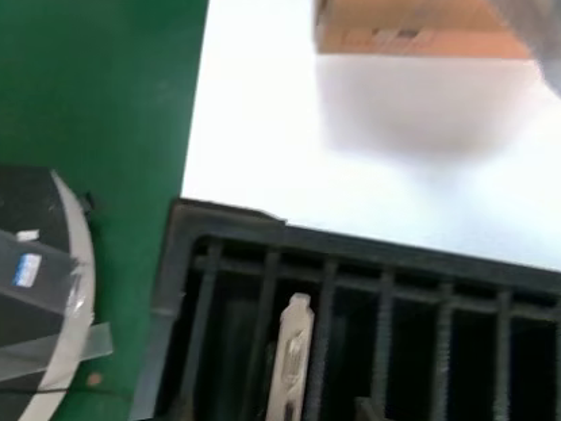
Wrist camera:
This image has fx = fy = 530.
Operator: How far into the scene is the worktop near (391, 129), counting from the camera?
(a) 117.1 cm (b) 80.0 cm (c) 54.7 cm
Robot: (c) 54.7 cm
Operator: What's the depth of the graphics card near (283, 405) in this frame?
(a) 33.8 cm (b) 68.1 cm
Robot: (a) 33.8 cm
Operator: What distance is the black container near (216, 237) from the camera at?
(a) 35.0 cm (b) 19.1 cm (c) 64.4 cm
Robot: (a) 35.0 cm
